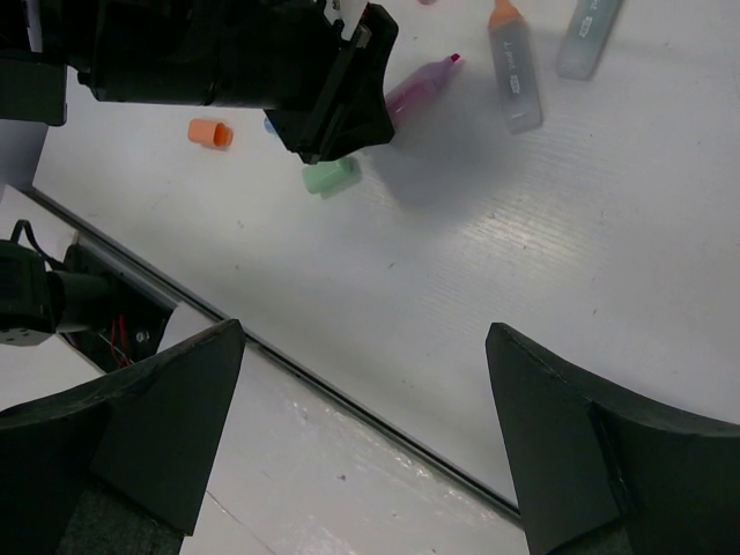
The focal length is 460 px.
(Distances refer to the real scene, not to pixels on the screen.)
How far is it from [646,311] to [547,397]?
212 millimetres

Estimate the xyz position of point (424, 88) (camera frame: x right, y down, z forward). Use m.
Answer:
(0.034, -0.142, 0.346)

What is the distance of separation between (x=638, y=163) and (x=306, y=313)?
0.870ft

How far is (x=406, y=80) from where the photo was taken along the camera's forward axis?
35.4 cm

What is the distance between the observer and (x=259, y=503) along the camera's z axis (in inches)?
15.20

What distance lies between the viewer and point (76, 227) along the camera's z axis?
1.794ft

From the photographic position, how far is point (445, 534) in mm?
309

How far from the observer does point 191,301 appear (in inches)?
17.75

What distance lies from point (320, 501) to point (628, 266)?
0.283 m

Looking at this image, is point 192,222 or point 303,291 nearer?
point 303,291

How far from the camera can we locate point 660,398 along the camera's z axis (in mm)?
261

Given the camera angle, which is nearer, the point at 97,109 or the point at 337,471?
the point at 337,471

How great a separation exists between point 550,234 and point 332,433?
0.221 m

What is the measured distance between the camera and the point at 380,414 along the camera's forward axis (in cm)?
34.4

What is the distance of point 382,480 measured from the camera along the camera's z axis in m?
0.334

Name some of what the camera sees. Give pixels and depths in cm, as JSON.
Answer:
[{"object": "table", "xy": [579, 289], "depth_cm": 28.6}]

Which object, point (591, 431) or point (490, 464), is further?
point (490, 464)

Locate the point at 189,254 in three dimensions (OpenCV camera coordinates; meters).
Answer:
(-0.193, -0.020, 0.456)
